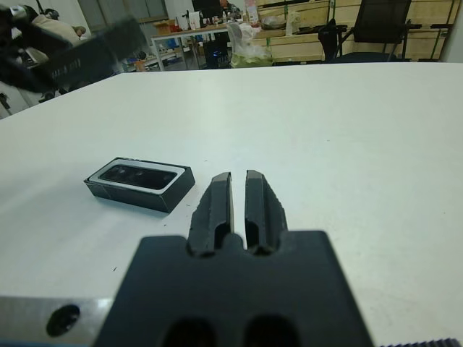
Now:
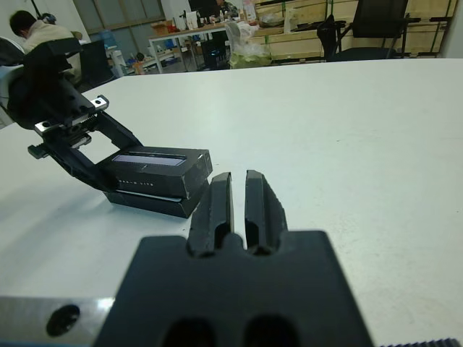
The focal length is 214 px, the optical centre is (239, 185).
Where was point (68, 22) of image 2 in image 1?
[71, 18]
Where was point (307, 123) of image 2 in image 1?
[299, 123]
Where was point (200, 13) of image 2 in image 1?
[203, 13]
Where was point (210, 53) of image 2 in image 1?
[212, 53]
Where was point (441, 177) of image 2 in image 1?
[430, 178]
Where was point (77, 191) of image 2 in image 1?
[62, 183]
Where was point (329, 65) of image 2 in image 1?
[329, 66]
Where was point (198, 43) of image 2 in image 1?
[200, 43]
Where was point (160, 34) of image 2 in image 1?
[162, 33]
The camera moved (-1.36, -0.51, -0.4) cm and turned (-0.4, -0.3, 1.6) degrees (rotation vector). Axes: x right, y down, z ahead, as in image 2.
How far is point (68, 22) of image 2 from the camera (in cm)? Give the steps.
Same point in image 1: (71, 18)
Lens distortion: too large to triangulate
Depth by eye ≈ 317.5 cm
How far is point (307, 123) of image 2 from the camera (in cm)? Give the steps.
Same point in image 1: (299, 123)
Lens distortion: small
Without the rotation = (299, 123) rotated by (0.4, 0.3, -1.6) degrees = (299, 120)
Parallax in x = 299 - 307 = -8 px, too small to triangulate
Depth by eye ≈ 32.1 cm
